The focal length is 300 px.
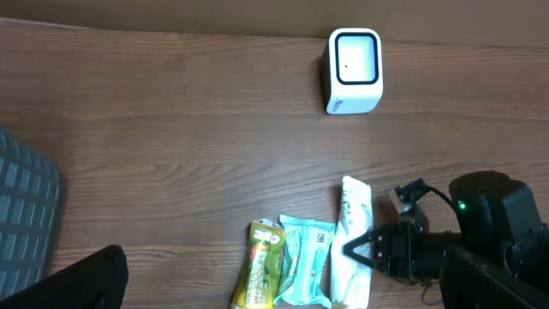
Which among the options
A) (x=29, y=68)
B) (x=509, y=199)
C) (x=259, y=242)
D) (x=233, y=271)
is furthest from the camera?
(x=29, y=68)

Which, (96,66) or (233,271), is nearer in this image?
(233,271)

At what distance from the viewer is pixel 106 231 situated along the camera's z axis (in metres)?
0.438

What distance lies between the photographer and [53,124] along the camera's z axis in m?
0.480

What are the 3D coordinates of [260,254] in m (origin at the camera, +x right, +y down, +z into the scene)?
(-0.019, 0.135, 0.404)

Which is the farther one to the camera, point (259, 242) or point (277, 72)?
point (277, 72)

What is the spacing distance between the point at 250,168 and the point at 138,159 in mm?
177

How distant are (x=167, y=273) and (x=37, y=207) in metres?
0.183

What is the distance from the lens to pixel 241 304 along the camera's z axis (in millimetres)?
393

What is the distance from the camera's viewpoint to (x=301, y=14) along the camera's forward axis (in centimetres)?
53.5

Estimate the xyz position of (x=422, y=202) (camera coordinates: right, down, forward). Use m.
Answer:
(0.250, 0.081, 0.500)

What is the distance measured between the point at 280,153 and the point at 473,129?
374mm

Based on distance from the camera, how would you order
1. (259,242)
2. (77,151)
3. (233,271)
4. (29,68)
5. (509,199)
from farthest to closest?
(29,68) → (77,151) → (233,271) → (259,242) → (509,199)

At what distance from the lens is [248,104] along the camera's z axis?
20.68 inches

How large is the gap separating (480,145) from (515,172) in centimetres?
7.8

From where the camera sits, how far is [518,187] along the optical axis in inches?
11.24

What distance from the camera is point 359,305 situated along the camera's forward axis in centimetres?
38.9

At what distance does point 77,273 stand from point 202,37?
55.4 cm

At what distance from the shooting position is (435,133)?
54.5 centimetres

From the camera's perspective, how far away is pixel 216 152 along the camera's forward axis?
49.2cm

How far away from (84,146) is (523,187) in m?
0.576

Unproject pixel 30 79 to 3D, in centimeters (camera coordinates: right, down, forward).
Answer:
(-40.4, -12.4, 50.0)

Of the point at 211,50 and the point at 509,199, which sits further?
the point at 211,50
